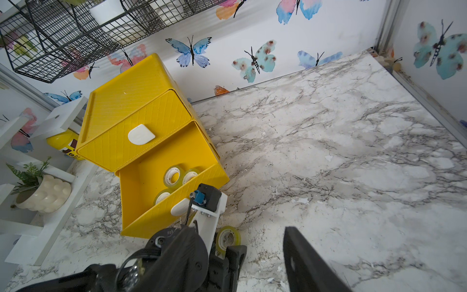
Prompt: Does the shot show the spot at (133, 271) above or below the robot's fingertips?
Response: The spot at (133, 271) appears below the robot's fingertips in the shot.

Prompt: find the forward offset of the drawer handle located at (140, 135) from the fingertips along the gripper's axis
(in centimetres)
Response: For the fingertips to be even with the drawer handle located at (140, 135), the arm must advance 20.1 centimetres.

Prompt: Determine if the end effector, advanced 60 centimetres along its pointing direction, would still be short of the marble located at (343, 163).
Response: no

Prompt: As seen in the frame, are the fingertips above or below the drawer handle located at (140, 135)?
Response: In the frame, the fingertips are below the drawer handle located at (140, 135).

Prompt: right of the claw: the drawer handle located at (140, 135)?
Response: no

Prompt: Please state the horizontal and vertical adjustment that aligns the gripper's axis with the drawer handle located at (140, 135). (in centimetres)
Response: The in-plane displacement from the gripper axis to the drawer handle located at (140, 135) amounts to 16.9 centimetres to the left and 2.7 centimetres down.

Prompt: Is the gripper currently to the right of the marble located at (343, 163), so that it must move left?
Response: no

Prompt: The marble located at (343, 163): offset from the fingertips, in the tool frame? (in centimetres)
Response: In gripper coordinates, the offset from the fingertips to the marble located at (343, 163) is 22.3 centimetres to the right, 9.6 centimetres down and 22.8 centimetres forward.

